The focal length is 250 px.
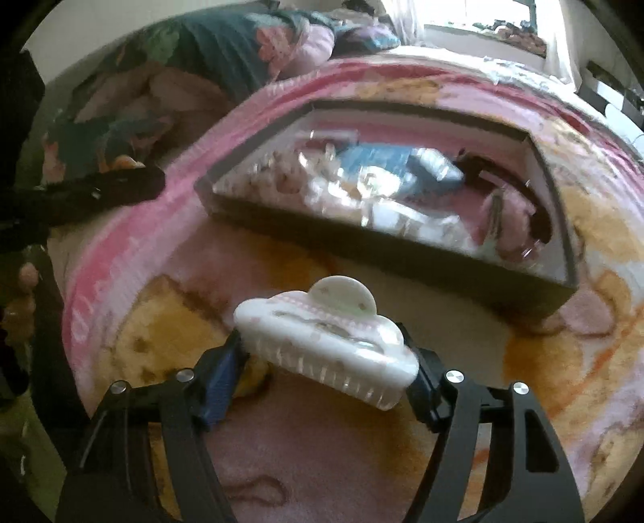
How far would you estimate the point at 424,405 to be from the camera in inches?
2.65

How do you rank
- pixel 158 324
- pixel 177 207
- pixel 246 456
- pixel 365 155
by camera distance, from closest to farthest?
pixel 246 456
pixel 158 324
pixel 365 155
pixel 177 207

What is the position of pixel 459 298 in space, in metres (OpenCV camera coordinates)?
(0.083, 0.020, 0.128)

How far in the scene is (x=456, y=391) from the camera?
6.3cm

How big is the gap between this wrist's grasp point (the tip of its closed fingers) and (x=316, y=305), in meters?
0.029

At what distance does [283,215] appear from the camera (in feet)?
0.507

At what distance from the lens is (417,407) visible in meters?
0.072

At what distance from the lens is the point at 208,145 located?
0.362 m

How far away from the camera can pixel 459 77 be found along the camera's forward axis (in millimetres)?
391

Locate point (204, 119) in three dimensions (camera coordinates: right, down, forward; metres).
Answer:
(-0.273, -0.343, 0.467)

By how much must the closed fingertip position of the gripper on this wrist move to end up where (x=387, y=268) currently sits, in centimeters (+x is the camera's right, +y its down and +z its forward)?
(4.0, -3.4, 1.7)

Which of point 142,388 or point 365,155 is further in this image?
point 365,155

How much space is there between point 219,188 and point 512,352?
26.8 cm

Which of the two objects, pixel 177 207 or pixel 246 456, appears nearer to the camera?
pixel 246 456

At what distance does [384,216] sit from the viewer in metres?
0.154

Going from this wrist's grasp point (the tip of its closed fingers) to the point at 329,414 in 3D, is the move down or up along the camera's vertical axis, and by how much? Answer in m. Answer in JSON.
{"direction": "down", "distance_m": 0.035}

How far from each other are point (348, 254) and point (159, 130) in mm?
470

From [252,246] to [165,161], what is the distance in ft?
1.322

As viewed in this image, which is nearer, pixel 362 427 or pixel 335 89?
pixel 362 427

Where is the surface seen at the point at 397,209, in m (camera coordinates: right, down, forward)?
(0.052, -0.037, 0.156)

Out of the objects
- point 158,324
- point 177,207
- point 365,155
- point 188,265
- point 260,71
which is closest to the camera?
point 158,324

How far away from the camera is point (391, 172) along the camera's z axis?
8.10 inches

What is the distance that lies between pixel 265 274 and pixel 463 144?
25.5 centimetres

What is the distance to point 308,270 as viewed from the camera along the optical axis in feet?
0.527

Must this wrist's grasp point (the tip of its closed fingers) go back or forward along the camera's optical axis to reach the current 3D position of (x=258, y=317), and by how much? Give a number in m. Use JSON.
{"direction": "back", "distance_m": 0.035}

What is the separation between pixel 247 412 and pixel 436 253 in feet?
0.412

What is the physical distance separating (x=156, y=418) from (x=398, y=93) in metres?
0.520
